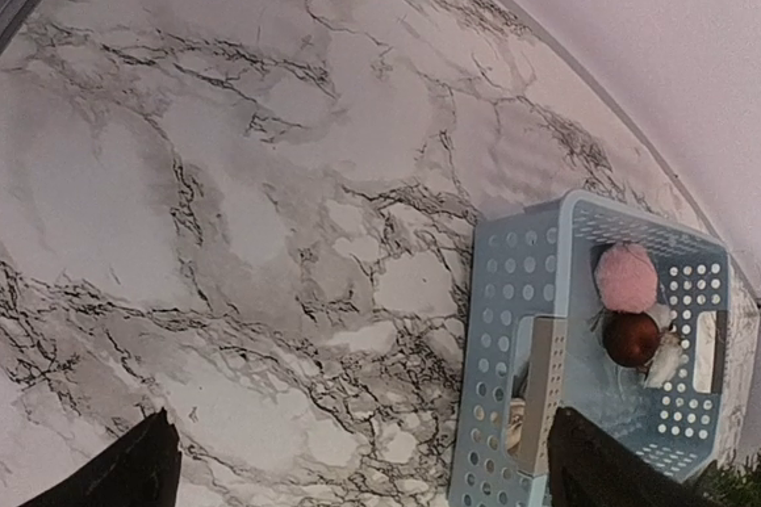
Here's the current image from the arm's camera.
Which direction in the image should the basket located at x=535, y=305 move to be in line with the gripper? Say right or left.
left
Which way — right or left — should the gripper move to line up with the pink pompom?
right
